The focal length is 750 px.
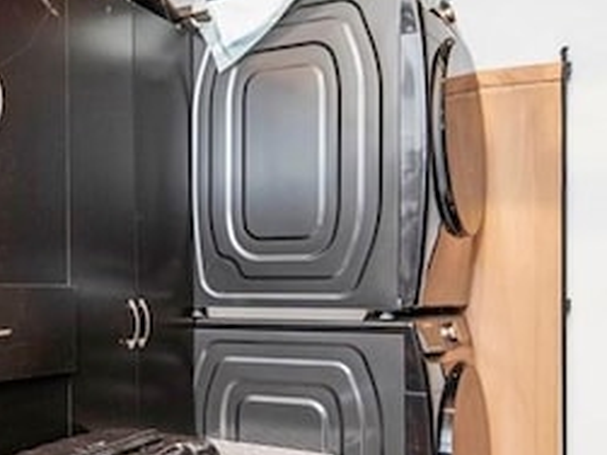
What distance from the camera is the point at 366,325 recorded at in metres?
2.43

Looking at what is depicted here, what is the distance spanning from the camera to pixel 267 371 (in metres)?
2.56

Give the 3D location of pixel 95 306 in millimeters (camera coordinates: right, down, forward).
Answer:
(-596, 222, 2091)

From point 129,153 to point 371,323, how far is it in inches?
36.4

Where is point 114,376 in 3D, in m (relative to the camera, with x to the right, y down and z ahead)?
(-0.56, 0.44, 2.17)

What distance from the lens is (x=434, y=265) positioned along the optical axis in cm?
263

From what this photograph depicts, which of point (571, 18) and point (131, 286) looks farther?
point (571, 18)

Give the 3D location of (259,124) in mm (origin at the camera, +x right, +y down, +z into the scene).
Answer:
(-162, -342, 2673)

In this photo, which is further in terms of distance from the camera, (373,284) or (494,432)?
(494,432)

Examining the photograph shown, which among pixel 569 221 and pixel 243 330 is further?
pixel 569 221

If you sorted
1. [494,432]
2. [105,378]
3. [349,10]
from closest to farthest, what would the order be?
[105,378]
[349,10]
[494,432]

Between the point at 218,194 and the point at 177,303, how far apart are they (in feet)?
1.36

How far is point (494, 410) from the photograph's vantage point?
3.25m

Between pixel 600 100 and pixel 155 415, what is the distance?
2.13 m

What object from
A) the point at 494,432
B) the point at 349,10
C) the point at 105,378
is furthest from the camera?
the point at 494,432

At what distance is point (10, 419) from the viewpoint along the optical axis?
1.72 metres

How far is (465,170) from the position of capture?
2916mm

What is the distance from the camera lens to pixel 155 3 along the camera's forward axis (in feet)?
8.54

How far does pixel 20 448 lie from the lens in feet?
5.67

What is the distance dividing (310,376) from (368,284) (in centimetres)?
35

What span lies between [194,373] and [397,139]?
3.41 ft

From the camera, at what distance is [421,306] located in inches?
101

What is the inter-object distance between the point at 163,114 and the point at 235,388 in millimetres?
965
